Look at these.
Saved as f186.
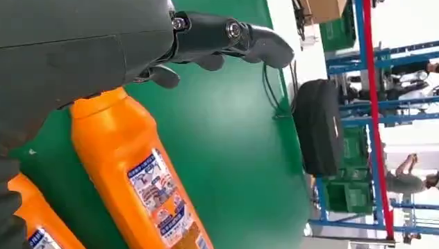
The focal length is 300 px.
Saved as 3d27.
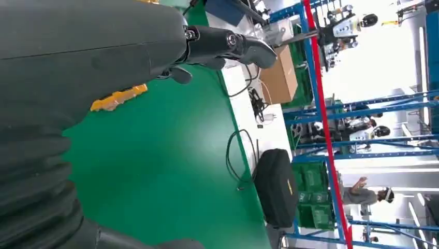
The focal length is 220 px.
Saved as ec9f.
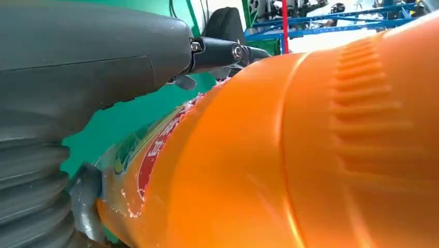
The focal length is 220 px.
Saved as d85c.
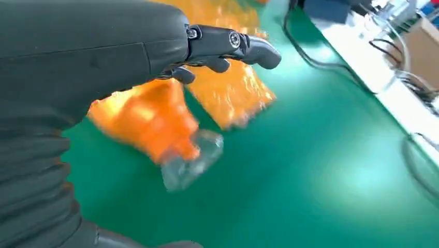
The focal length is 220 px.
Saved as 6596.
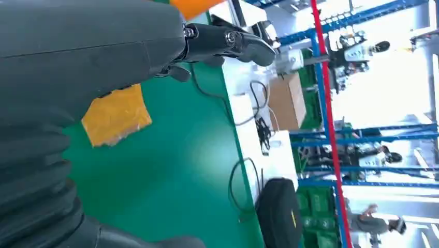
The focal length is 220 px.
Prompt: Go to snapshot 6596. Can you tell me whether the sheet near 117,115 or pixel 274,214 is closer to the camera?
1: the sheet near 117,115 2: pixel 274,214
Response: 1

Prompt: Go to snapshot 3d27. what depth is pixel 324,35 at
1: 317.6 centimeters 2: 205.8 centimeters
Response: 1

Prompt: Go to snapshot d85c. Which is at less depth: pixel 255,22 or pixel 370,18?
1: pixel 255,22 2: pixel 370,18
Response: 1

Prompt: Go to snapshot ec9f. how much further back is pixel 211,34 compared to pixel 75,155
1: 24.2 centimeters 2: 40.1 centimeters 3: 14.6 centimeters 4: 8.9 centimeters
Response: 2

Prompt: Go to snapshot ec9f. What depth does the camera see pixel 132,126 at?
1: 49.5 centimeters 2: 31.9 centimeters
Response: 1

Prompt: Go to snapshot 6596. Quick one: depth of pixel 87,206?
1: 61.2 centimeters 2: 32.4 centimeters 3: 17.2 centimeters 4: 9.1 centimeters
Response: 2

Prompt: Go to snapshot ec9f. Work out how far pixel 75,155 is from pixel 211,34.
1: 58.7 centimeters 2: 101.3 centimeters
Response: 1

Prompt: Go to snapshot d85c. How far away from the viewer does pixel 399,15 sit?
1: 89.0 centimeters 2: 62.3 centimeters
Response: 2

